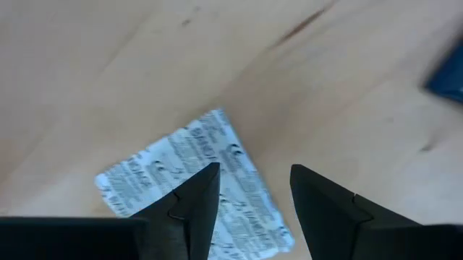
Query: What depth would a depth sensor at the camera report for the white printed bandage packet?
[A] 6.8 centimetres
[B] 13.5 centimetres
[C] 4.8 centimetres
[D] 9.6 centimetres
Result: [B]
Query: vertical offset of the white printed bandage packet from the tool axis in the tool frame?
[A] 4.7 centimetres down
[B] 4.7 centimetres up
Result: [A]
